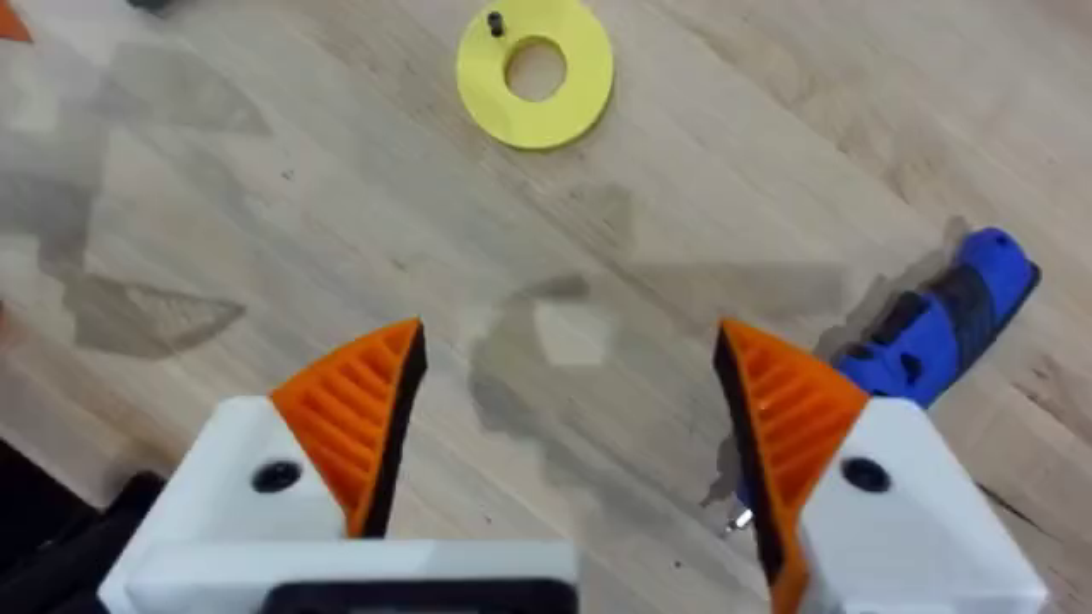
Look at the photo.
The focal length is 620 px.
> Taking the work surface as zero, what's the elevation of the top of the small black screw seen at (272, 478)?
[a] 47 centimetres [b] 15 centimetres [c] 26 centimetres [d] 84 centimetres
c
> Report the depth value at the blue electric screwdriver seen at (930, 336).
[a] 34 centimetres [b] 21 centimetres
a
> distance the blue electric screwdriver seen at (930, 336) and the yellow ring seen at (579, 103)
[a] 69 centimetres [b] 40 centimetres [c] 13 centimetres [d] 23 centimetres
d
